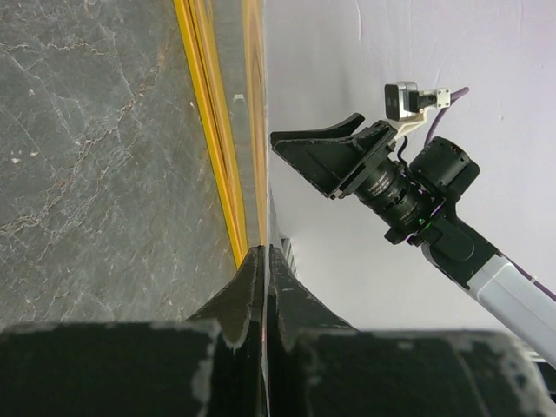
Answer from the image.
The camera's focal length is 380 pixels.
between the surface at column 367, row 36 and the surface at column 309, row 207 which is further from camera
the surface at column 309, row 207
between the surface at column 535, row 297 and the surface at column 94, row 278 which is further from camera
the surface at column 535, row 297
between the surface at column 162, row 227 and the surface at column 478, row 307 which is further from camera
the surface at column 478, row 307
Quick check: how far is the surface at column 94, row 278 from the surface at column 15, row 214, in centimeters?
5.8cm
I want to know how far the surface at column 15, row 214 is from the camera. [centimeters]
15.9cm
